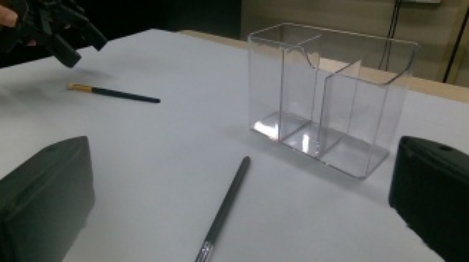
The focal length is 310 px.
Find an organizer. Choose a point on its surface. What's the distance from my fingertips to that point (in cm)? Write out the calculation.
Where the fingertips would meet: pixel (236, 145), depth ≈ 11.2 cm
Organizer: pixel (329, 75), depth ≈ 23.7 cm
Forward = object depth - fingertip depth = 23.7 - 11.2 = 12.5 cm
Right of the fingertips ≈ 8.0 cm
Down from the fingertips ≈ -4.6 cm
Total distance = √(forward² + right² + down²) = √(12.5² + 8.0² + (-4.6)²) = 15.5 cm
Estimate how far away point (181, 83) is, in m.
0.45
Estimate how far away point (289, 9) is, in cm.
164.6
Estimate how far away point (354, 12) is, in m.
1.43
